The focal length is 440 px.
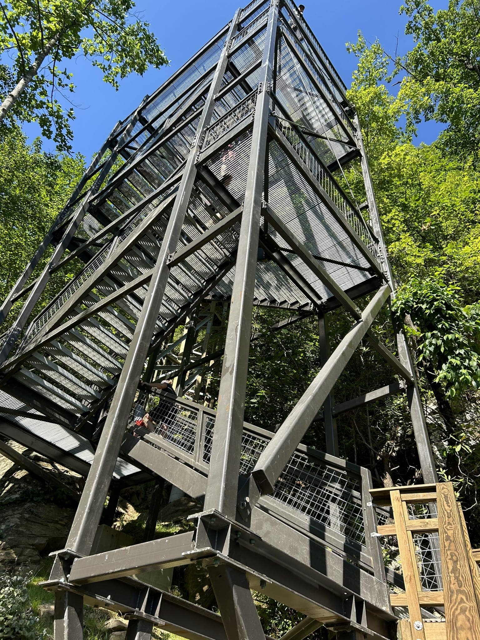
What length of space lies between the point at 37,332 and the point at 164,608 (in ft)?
17.1

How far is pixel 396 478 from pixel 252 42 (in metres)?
10.8

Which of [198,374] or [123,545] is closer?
[123,545]

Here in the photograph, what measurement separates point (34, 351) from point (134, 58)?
959 centimetres

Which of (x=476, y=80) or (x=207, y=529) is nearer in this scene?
(x=207, y=529)

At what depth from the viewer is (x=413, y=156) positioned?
15922 millimetres

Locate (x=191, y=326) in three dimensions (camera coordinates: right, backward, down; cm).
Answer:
(-123, -1117, 16)

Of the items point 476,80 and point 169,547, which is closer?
point 169,547

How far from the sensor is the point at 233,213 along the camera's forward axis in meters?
5.47

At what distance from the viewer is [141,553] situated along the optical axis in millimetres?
3365

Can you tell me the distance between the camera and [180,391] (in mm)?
9672

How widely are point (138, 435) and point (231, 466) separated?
3675 mm

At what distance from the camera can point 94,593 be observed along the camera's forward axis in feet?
12.6

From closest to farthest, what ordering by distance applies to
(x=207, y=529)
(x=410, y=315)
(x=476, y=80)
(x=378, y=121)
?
(x=207, y=529), (x=410, y=315), (x=378, y=121), (x=476, y=80)

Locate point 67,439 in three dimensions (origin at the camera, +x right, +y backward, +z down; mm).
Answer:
(-3989, -10164, 2774)

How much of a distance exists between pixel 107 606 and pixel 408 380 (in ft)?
17.8

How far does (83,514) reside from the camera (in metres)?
3.79

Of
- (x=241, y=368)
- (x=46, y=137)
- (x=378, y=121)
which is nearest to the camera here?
(x=241, y=368)

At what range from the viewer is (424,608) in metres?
3.01

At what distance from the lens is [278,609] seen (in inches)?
317

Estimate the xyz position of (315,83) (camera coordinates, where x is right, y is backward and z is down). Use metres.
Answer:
(1.64, -9.59, -5.17)

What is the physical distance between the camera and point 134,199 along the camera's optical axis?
35.2 feet

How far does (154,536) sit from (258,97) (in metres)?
8.86
